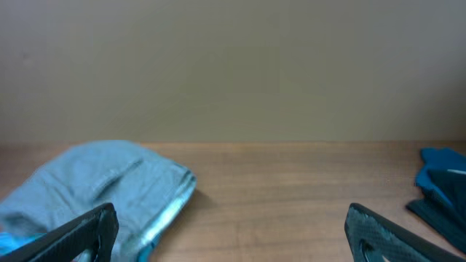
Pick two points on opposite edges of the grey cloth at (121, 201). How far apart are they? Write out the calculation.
Real size ≈ 25.7 cm
Edges: (31, 177), (174, 216)
Size in the image = √((174 − 31)² + (216 − 177)²) = 148 px
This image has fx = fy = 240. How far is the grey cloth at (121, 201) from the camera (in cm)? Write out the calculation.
Distance = focal length × real size / size in the image = 240 × 25.7 / 148 = 41.7 cm
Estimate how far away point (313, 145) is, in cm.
73.5
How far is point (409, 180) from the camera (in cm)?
63.5
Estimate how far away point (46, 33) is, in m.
0.485
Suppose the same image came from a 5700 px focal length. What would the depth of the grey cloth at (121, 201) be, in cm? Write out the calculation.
Distance = focal length × real size / size in the image = 5700 × 25.7 / 148 = 989.8 cm
